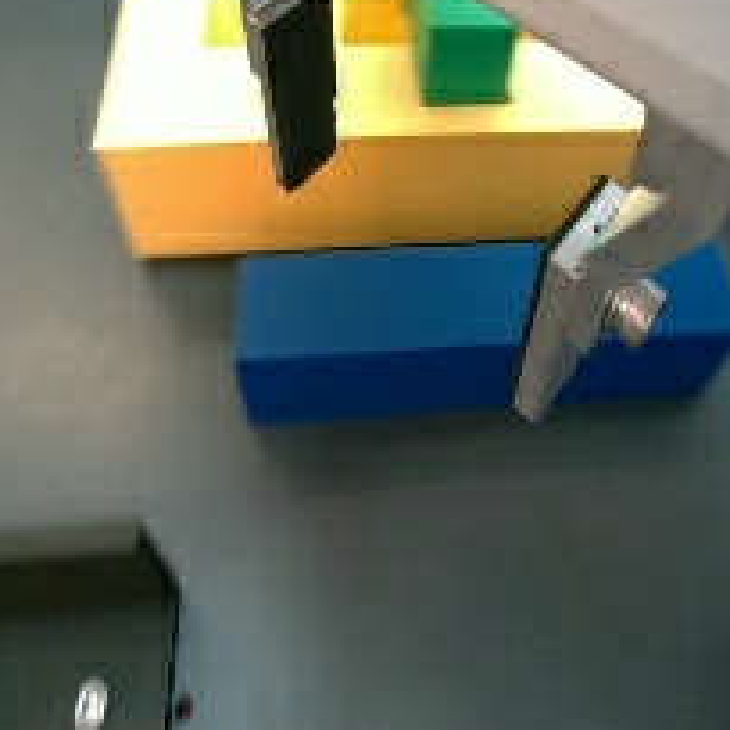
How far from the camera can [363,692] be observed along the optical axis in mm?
189

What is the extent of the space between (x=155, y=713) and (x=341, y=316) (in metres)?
0.12

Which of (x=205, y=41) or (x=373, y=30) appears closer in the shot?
(x=205, y=41)

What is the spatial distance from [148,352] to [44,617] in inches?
3.53

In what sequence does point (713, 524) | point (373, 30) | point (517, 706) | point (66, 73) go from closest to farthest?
point (517, 706), point (713, 524), point (373, 30), point (66, 73)

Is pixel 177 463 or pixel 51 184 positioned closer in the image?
pixel 177 463

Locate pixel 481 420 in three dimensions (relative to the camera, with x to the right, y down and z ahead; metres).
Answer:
(0.049, 0.018, 0.235)

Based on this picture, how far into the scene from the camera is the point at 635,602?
0.20 m

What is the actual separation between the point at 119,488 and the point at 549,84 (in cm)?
22.1

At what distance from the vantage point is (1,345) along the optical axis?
245 mm

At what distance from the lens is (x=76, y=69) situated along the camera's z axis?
32.4 centimetres

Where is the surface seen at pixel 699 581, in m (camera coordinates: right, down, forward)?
(0.128, 0.062, 0.208)

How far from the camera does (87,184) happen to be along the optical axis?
286 millimetres

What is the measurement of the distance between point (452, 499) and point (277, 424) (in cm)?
7.5

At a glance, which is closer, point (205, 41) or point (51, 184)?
point (205, 41)

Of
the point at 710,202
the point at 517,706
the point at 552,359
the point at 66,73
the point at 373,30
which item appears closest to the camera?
the point at 710,202

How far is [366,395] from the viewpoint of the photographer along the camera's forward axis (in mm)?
222

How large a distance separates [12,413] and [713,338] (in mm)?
283

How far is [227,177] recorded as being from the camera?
23.6 cm

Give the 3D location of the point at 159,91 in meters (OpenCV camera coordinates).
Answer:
(-0.086, -0.086, 0.235)

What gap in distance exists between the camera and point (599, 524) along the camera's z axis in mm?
217

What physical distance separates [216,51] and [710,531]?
256 millimetres

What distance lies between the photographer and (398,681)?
19.1cm
